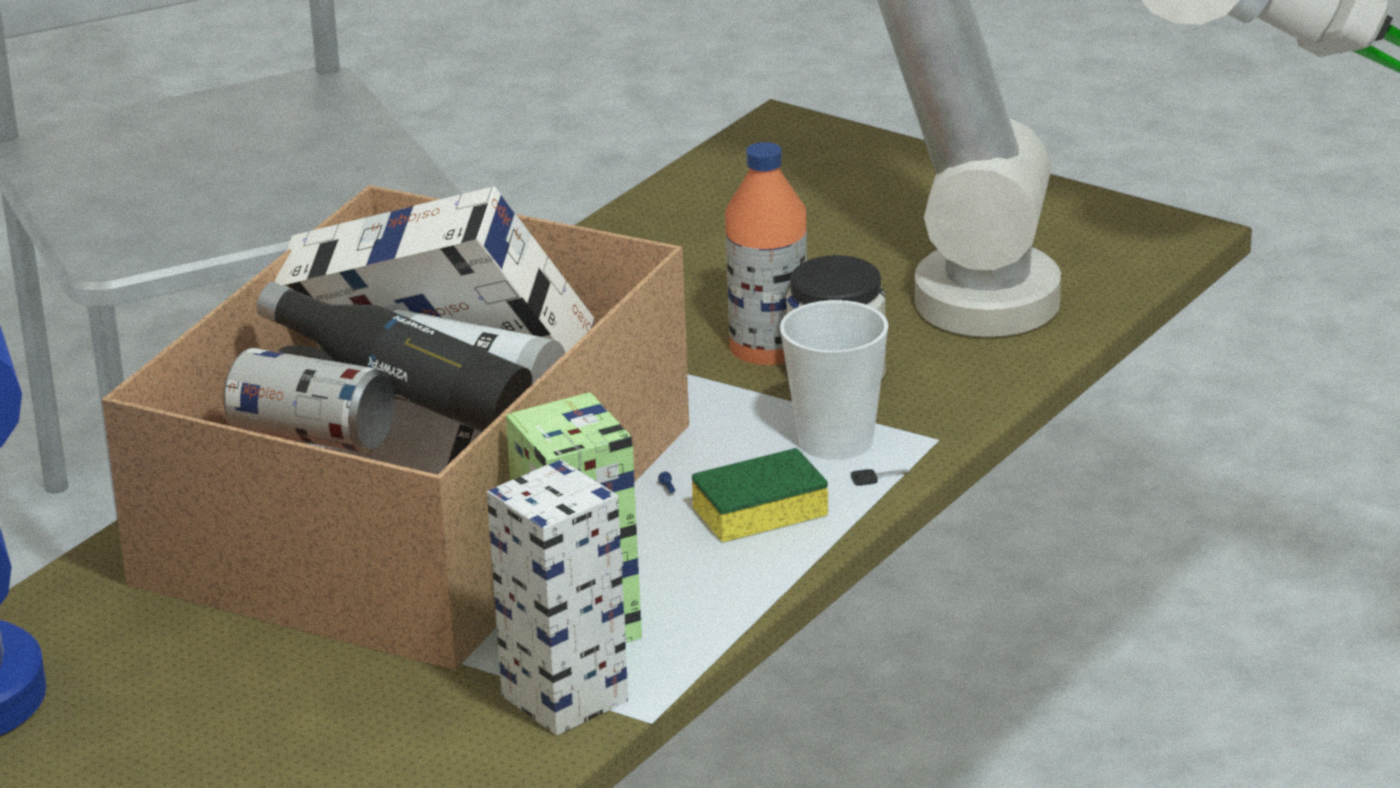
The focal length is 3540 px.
the bottle located at column 762, row 255 depth estimate = 9.9 ft.
range to the can located at column 309, row 400 = 9.0 ft.
camera proximity the point at column 517, row 299 vs the point at column 97, row 431 = The point at column 517, row 299.
the sponge located at column 760, row 494 z-depth = 9.3 ft.
the cup located at column 834, row 375 depth value = 9.5 ft.
camera depth of the point at column 352, row 375 = 9.0 ft.
the point at column 1318, row 248 observed depth = 15.1 ft.
